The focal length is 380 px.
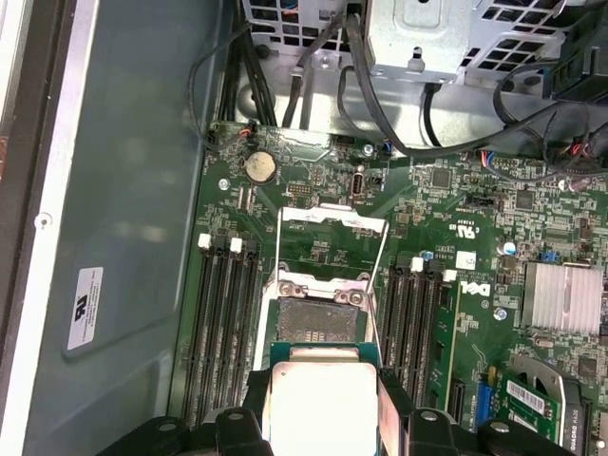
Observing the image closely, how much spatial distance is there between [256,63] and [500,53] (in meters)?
0.165

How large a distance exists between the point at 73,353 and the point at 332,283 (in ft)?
0.489

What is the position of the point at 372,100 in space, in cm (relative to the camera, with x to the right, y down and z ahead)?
(3.8, -7.0, 20.1)

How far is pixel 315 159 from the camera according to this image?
258mm

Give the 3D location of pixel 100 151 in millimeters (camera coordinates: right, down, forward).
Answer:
(-74, -29, 137)

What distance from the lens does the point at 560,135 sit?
0.857 feet

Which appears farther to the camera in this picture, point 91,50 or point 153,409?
point 153,409

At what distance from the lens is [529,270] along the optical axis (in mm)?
247

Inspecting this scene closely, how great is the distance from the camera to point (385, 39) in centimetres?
17.9

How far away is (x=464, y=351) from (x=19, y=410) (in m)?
0.238

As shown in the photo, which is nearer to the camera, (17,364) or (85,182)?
(17,364)

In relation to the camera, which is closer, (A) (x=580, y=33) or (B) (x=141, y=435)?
(B) (x=141, y=435)

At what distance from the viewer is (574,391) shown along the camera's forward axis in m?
0.181

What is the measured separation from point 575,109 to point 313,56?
0.185 meters

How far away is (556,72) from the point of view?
209mm

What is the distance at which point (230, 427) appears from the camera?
0.320 ft

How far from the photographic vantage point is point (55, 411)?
13.2 centimetres
